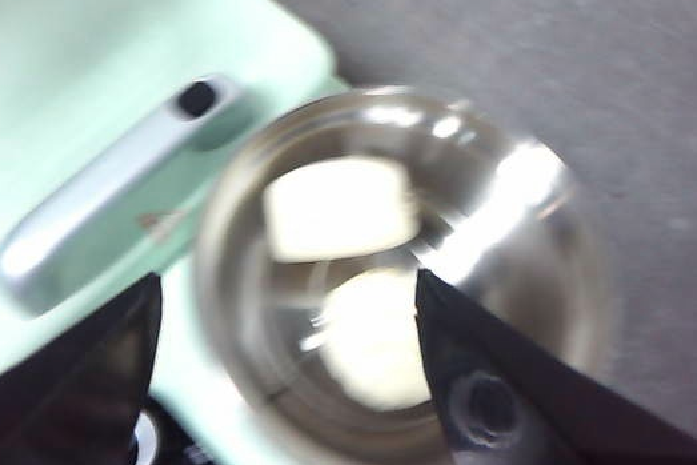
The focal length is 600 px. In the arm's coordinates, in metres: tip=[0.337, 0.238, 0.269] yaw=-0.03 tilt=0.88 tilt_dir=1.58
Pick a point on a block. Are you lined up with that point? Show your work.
Block: pixel (337, 207)
Spot straight below the gripper: (300, 379)
Offset right in the picture ≈ 0.016 m
Offset up in the picture ≈ 0.065 m
Picture right, in the arm's axes = (cos(yaw), sin(yaw)) = (cos(-0.03), sin(-0.03)) = (1.000, -0.030)
Picture up, in the arm's axes = (-sin(yaw), cos(yaw)) = (0.030, 1.000)
Move = offset right × picture right + offset up × picture up = 0.016 × (1.000, -0.030) + 0.065 × (0.030, 1.000) = (0.018, 0.065) m
New position = tip + move = (0.337, 0.238) + (0.018, 0.065) = (0.355, 0.303) m
Distance to move = √(0.018² + 0.065²) = 0.067 m
Lined up (within 0.02 m)? 0.067 ≥ 0.02, so no
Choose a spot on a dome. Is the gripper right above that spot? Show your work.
Dome: pixel (371, 336)
Spot straight below the gripper: (300, 379)
Offset right in the picture ≈ 0.027 m
Offset up in the picture ≈ 0.015 m
Picture right, in the arm's axes = (cos(yaw), sin(yaw)) = (cos(-0.03), sin(-0.03)) = (1.000, -0.030)
Picture up, in the arm's axes = (-sin(yaw), cos(yaw)) = (0.030, 1.000)
Move = offset right × picture right + offset up × picture up = 0.027 × (1.000, -0.030) + 0.015 × (0.030, 1.000) = (0.027, 0.014) m
New position = tip + move = (0.337, 0.238) + (0.027, 0.014) = (0.364, 0.252) m
Distance to move = √(0.027² + 0.014²) = 0.030 m
Lined up (within 0.02 m)? 0.030 ≥ 0.02, so no
